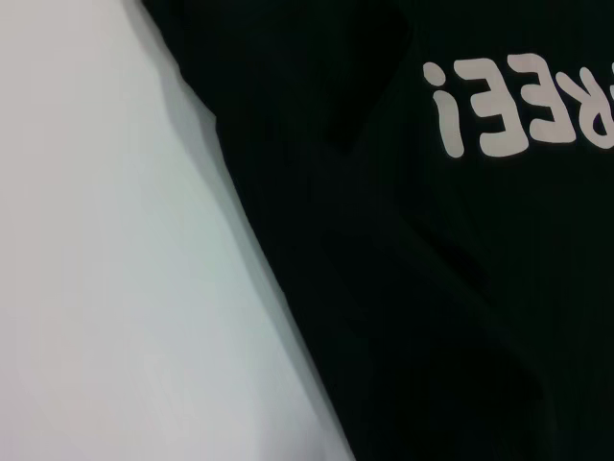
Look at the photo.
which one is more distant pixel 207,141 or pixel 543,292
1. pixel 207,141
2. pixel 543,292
2. pixel 543,292
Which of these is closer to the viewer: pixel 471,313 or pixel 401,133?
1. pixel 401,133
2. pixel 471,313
2. pixel 471,313
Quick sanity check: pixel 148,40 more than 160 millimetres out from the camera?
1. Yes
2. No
1. Yes
